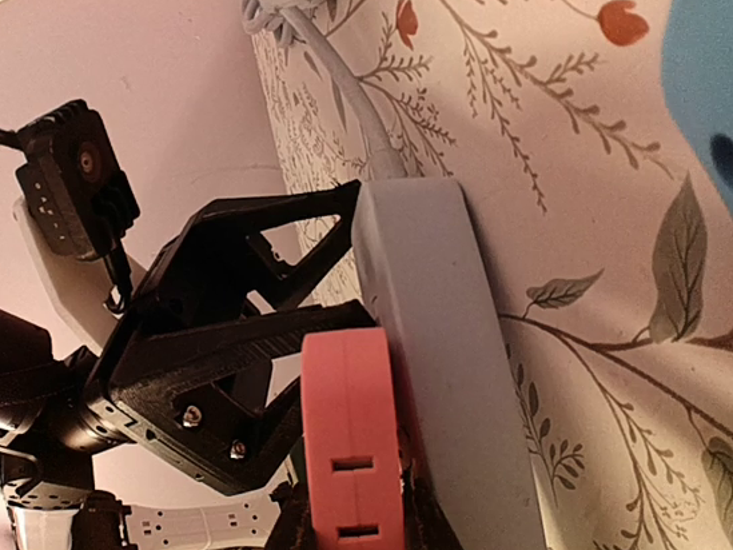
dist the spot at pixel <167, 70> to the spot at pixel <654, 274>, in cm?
The estimated distance from the spot at pixel <654, 274> to the spot at pixel <167, 70> is 60.8 cm.
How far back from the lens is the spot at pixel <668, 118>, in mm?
The distance from the camera to the spot at pixel <668, 118> is 53 mm.
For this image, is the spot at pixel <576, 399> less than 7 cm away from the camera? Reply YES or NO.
NO.
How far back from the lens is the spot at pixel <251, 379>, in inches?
Seen from the camera, the spot at pixel <251, 379> lies at a depth of 7.2 in.
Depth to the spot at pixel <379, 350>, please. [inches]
In camera coordinates, the spot at pixel <379, 350> has a depth of 3.3 in.
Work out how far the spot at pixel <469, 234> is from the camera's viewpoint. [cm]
Relative to the camera, the spot at pixel <469, 234> sits at a depth of 11.4 cm.
